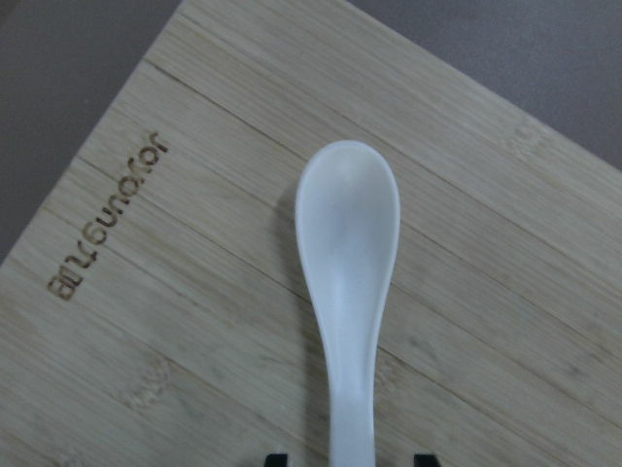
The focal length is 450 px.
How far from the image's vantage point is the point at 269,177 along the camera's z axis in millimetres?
171

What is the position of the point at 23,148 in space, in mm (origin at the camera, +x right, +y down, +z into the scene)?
(-117, -34, 182)

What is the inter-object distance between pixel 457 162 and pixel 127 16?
148 millimetres

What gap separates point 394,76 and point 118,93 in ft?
0.348

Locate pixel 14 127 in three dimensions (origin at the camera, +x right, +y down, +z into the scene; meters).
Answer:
(-0.121, -0.042, 0.182)

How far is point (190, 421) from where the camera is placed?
164mm

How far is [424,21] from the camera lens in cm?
19.2

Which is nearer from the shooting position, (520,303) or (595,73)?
(520,303)

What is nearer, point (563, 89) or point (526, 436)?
point (526, 436)

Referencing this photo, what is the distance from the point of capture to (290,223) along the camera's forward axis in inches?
6.69

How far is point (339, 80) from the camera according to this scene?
175 millimetres

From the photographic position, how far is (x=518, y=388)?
6.65 inches

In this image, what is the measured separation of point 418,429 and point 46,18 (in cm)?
22.1

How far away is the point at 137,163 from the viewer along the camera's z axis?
16.9 centimetres

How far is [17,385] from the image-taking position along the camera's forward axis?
0.163m

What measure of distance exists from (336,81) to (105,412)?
15.1cm

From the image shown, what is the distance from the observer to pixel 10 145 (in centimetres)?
18.1

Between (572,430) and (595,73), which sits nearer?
(572,430)

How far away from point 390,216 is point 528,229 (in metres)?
0.058

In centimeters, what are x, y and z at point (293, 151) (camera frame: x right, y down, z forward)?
(-0.7, -3.1, 17.2)

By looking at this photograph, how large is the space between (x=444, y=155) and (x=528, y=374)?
0.089 m
